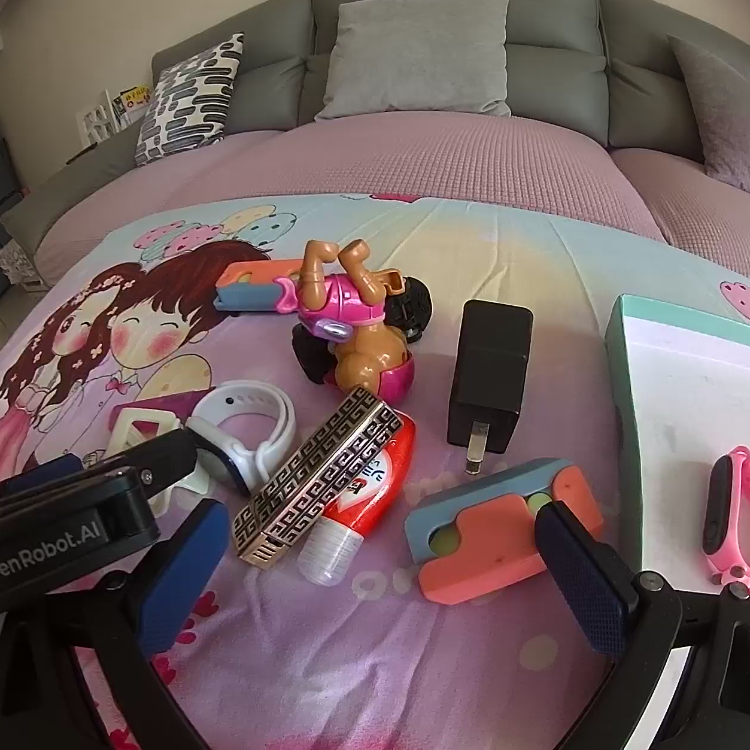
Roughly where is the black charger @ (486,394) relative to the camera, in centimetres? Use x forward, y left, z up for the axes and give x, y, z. (12.6, -3.8, 0.0)
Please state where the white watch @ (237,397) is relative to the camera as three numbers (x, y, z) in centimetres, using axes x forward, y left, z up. (17.4, 7.0, -0.1)
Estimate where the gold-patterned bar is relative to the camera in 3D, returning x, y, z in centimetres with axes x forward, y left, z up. (12.4, 1.2, -1.8)
